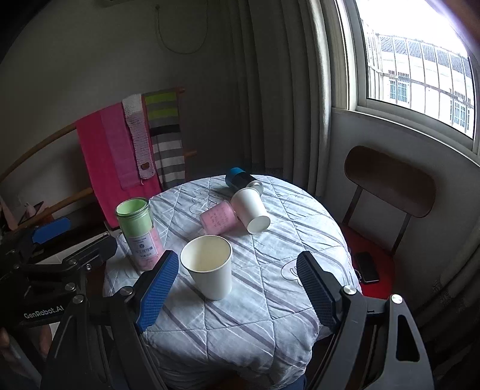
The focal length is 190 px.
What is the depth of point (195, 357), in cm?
19.3
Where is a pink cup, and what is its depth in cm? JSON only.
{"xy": [219, 218], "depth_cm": 37.7}
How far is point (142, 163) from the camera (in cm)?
105.2
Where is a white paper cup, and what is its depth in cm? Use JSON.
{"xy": [205, 256], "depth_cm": 27.1}
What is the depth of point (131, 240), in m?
0.284
